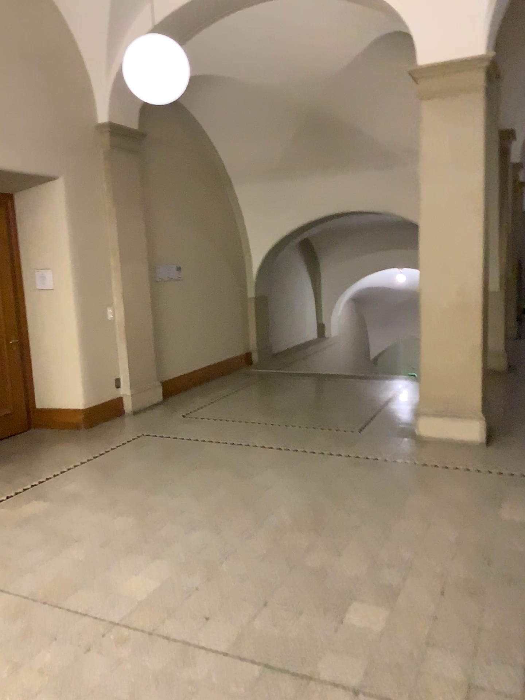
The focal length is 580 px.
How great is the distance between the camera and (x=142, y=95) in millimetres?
4355

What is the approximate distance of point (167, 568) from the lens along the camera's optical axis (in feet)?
10.7

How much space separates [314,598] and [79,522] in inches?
70.3

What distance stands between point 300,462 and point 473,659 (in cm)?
251

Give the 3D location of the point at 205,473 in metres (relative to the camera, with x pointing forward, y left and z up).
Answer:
(4.72, 0.46, -1.06)

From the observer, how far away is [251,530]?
3689 mm

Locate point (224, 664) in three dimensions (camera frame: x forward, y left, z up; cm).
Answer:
(247, 16, -138)

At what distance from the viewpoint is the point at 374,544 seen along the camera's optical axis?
11.3 feet

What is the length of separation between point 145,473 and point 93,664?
7.50 feet

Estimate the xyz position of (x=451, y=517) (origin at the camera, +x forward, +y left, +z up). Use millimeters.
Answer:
(3734, -1223, -1124)

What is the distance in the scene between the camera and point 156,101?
440 cm

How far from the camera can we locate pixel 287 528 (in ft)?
12.2

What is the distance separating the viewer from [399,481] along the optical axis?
14.3 feet

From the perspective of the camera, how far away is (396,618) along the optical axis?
8.96 feet

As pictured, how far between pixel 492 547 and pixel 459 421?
5.66 feet

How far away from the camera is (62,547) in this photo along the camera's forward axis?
3568 millimetres
